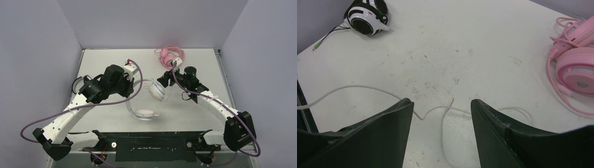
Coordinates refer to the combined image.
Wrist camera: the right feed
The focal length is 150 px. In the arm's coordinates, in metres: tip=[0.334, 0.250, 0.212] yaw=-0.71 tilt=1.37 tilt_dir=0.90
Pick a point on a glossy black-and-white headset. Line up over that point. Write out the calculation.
Glossy black-and-white headset: at (365, 17)
Going straight down, the gripper lands at: (460, 136)
Gap right in the picture ≈ -0.257 m
Gap up in the picture ≈ 0.331 m
Picture right, in the arm's axes = (cos(yaw), sin(yaw)) = (cos(-0.71), sin(-0.71)) = (0.758, -0.652)
Picture up, in the arm's axes = (-sin(yaw), cos(yaw)) = (0.652, 0.758)
Move = gap right · picture right + gap up · picture up = -0.257 · (0.758, -0.652) + 0.331 · (0.652, 0.758) = (0.021, 0.418) m
Target = tip + move = (0.334, 0.250) + (0.021, 0.418) = (0.355, 0.668) m
Distance to move = √(0.021² + 0.418²) = 0.419 m
Lined up already (within 0.02 m)? 0.419 ≥ 0.02, so no
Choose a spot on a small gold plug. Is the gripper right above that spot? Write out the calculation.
Small gold plug: at (452, 101)
Going straight down, the gripper lands at: (460, 136)
Gap right in the picture ≈ -0.015 m
Gap up in the picture ≈ 0.083 m
Picture right, in the arm's axes = (cos(yaw), sin(yaw)) = (cos(-0.71), sin(-0.71)) = (0.758, -0.652)
Picture up, in the arm's axes = (-sin(yaw), cos(yaw)) = (0.652, 0.758)
Move = gap right · picture right + gap up · picture up = -0.015 · (0.758, -0.652) + 0.083 · (0.652, 0.758) = (0.043, 0.073) m
Target = tip + move = (0.334, 0.250) + (0.043, 0.073) = (0.377, 0.323) m
Distance to move = √(0.043² + 0.073²) = 0.085 m
Lined up (within 0.02 m)? 0.085 ≥ 0.02, so no
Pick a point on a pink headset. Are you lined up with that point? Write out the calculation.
Pink headset: at (577, 70)
Going straight down, the gripper lands at: (460, 136)
Gap right in the picture ≈ 0.223 m
Gap up in the picture ≈ 0.094 m
Picture right, in the arm's axes = (cos(yaw), sin(yaw)) = (cos(-0.71), sin(-0.71)) = (0.758, -0.652)
Picture up, in the arm's axes = (-sin(yaw), cos(yaw)) = (0.652, 0.758)
Move = gap right · picture right + gap up · picture up = 0.223 · (0.758, -0.652) + 0.094 · (0.652, 0.758) = (0.230, -0.074) m
Target = tip + move = (0.334, 0.250) + (0.230, -0.074) = (0.564, 0.176) m
Distance to move = √(0.230² + (-0.074)²) = 0.242 m
Lined up (within 0.02 m)? 0.242 ≥ 0.02, so no
